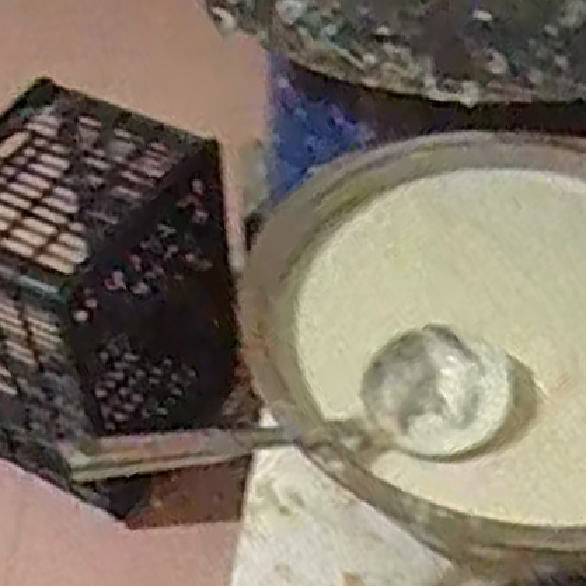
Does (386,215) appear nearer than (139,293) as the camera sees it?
Yes

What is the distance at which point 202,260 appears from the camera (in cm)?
152.4

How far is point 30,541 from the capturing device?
1.657 m

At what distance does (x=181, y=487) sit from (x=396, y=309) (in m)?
0.803

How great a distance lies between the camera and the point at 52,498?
5.423 feet

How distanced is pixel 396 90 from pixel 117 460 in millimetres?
859

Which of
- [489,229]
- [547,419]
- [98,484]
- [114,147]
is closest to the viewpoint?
[547,419]

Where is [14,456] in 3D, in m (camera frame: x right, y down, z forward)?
(-0.419, 0.247, 1.639)

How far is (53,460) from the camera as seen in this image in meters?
1.638

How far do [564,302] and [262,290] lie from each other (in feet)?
0.811

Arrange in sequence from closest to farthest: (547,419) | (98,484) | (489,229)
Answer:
(547,419) → (489,229) → (98,484)

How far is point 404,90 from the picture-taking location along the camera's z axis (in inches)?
38.34

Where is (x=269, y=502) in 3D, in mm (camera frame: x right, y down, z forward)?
(-20, 175, 927)

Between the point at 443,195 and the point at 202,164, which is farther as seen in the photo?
the point at 202,164

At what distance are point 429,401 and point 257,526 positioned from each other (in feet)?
0.593

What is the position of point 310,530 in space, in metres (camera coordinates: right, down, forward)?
(0.013, 0.189, 0.887)

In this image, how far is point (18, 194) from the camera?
1.361 metres

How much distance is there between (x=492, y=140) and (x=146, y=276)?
0.646m

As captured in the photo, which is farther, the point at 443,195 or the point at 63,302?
the point at 63,302

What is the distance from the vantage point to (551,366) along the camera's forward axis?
867mm

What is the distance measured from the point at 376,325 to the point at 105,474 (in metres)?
0.860

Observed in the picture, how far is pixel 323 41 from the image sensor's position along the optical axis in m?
1.013

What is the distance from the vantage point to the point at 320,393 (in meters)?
0.862
